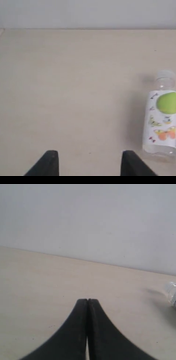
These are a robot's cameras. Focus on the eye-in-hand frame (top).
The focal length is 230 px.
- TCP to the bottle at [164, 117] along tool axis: 27.5 centimeters
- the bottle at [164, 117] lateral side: right
